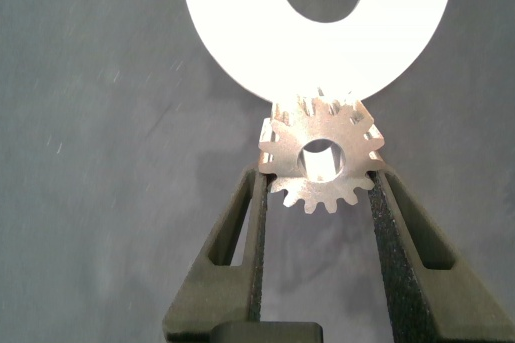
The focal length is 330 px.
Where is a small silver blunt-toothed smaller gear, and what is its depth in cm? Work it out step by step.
Pixel: (313, 171)
Edges: (260, 155), (376, 150)
Apparent size = √((376 − 260)² + (155 − 150)²) = 116 px
True size ≈ 3.9 cm
Distance from the camera = focal length × true size ÷ apparent size = 330 × 3.9 ÷ 116 = 11.1 cm
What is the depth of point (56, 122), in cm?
18.7
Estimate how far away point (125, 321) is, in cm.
24.0
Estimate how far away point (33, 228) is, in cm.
20.8
